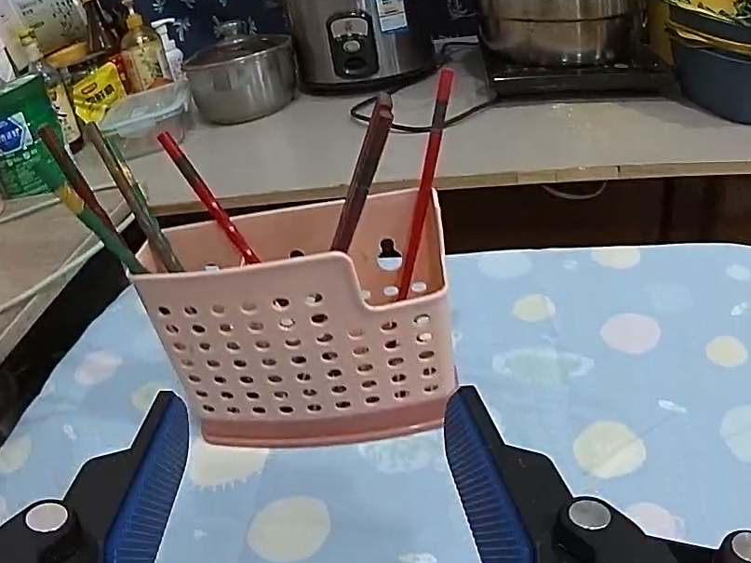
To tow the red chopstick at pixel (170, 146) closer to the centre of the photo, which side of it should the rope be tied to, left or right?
right
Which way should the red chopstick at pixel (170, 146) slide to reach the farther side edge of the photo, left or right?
right
